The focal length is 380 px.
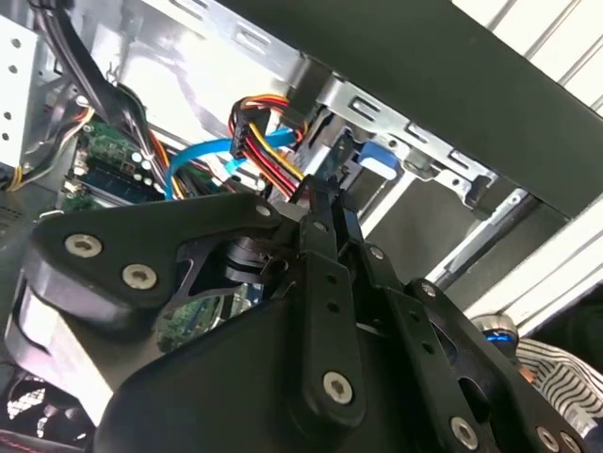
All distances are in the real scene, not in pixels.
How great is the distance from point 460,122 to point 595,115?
0.163 feet

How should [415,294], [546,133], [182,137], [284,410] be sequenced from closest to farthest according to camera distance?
[284,410], [415,294], [546,133], [182,137]

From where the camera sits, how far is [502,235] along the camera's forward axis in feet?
0.546

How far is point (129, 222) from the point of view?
0.081 metres

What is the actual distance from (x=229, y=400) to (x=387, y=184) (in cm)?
13.5

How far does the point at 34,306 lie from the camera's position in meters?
0.067

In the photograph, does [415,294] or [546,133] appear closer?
[415,294]

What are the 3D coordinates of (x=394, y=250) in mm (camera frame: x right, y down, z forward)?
(68, 19, 271)

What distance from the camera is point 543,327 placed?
28.59 inches

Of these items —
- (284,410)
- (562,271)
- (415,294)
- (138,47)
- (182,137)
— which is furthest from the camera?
(562,271)

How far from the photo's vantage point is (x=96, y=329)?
6.6 cm

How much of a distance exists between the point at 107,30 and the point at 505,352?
47.9 cm

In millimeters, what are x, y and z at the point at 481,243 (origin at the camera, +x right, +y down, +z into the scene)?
(85, 9, 173)

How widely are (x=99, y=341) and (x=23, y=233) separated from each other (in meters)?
0.313

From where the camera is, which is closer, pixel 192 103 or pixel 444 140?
pixel 444 140

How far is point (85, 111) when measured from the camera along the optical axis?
274mm

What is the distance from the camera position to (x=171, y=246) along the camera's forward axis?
0.265 ft

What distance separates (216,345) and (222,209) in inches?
1.68

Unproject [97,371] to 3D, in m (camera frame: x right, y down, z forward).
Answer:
(-0.033, 0.024, 0.061)

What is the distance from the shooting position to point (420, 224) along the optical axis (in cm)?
24.9

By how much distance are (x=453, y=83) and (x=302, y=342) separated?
10.5cm

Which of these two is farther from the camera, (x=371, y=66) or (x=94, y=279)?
(x=371, y=66)

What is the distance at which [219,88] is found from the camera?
30.1cm
